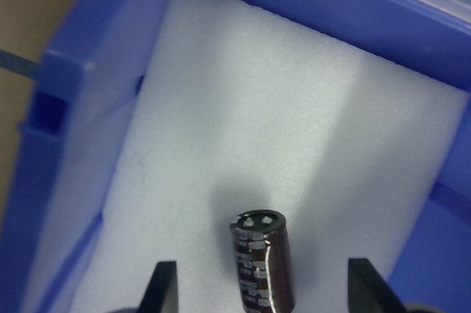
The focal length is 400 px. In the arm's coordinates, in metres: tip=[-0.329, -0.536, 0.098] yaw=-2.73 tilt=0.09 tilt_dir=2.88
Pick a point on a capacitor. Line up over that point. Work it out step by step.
Capacitor: pixel (259, 231)
Where the gripper would land: (243, 210)
Error right in the picture: about 0.007 m
Error up in the picture: about -0.005 m
Picture right, in the arm's axes = (cos(yaw), sin(yaw)) = (cos(-2.73), sin(-2.73)) = (-0.916, -0.400)
Picture up, in the arm's axes = (-sin(yaw), cos(yaw)) = (0.400, -0.916)
Move = error right * picture right + error up * picture up = 0.007 * (-0.916, -0.400) + (-0.005) * (0.400, -0.916) = (-0.008, 0.002) m
New position = tip + move = (-0.329, -0.536) + (-0.008, 0.002) = (-0.337, -0.534) m
Distance to move = sqrt((-0.008)^2 + 0.002^2) = 0.008 m
Lined up already (within 0.02 m)? 0.008 < 0.02, so yes
